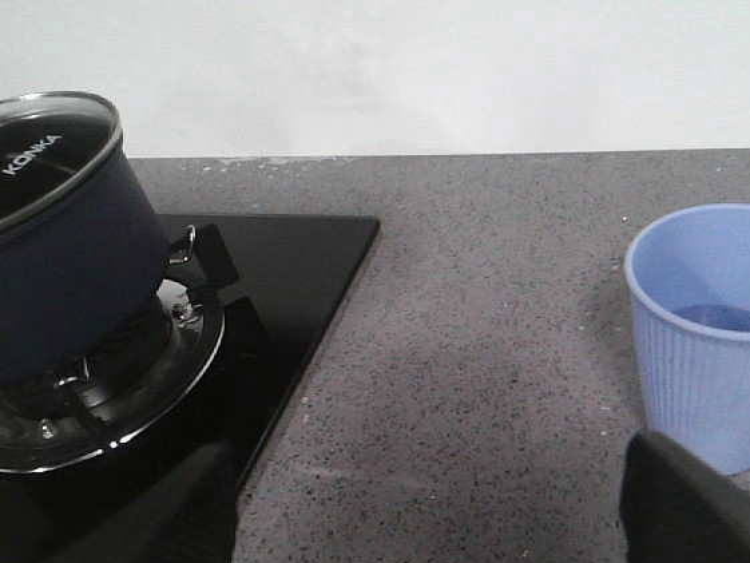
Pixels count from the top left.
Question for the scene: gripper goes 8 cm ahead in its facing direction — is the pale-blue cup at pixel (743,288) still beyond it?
yes
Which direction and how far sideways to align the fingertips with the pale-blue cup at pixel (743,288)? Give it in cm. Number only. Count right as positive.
+13.2
